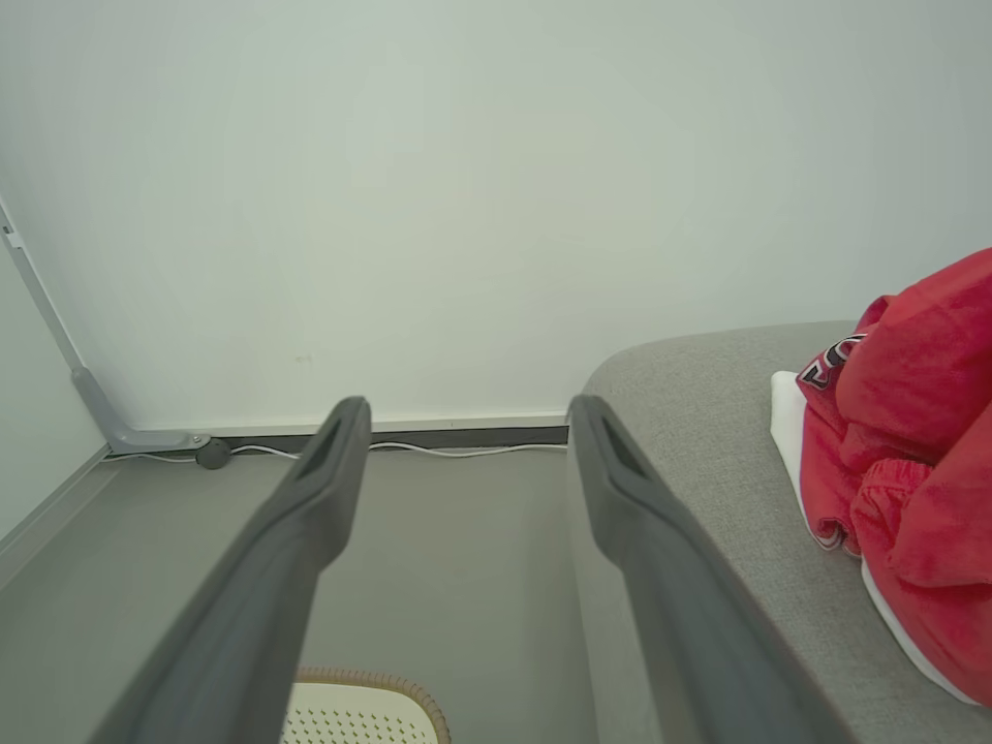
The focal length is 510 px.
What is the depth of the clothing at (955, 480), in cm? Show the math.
Actual size ≈ 17.5 cm
Opposite edges: (955, 264), (955, 685)
Size in the image = 685 - 264 = 421 px
Distance from the camera = focal length × actual size / size in the image = 510 × 17.5 / 421 = 21.2 cm
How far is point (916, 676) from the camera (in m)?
0.206
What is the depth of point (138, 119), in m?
0.703
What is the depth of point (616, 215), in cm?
69.9
